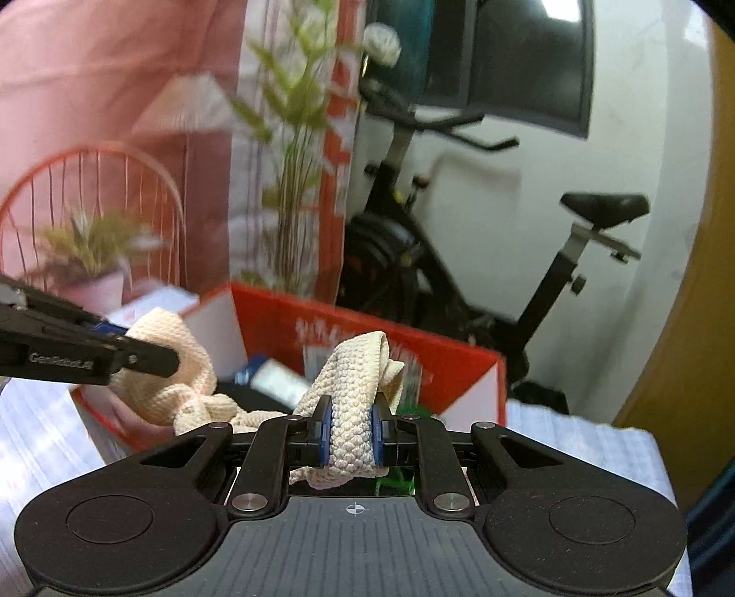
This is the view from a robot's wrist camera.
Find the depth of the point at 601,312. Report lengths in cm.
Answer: 93.3 centimetres
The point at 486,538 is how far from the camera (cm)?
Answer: 4.5 centimetres
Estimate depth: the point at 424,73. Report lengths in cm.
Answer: 119.0 centimetres
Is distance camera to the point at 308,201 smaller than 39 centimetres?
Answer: no
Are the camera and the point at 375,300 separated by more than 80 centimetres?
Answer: yes
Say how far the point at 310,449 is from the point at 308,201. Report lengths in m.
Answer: 0.857 metres
